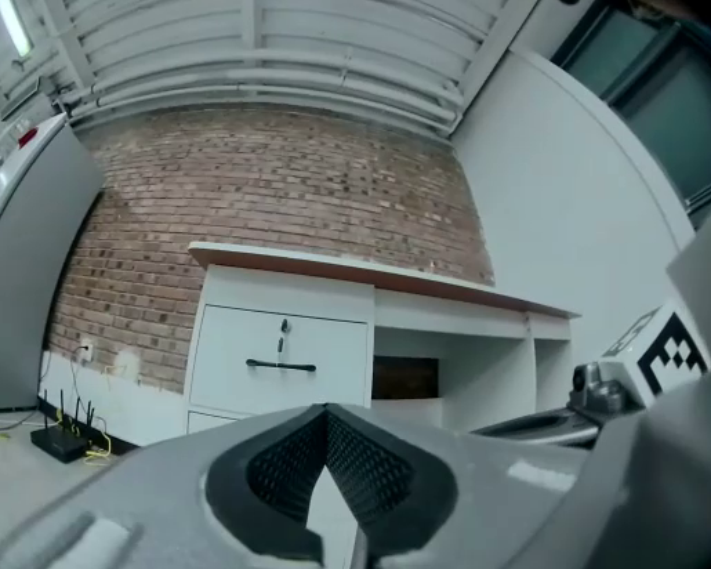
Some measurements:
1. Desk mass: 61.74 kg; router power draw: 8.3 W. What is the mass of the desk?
The desk's mass is given as 61.74 kg.
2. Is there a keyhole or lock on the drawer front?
Yes, with a key in it.
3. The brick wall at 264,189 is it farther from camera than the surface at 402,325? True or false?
True.
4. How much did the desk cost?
The photo doesn't show what the desk cost, so I can't tell.
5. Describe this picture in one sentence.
A wide-angle view past a grey gripper with black textured fingers shows a white desk with a drawer in front of a brick wall, under a white ceiling with pipes.
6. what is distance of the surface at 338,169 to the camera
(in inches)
49.8 inches.
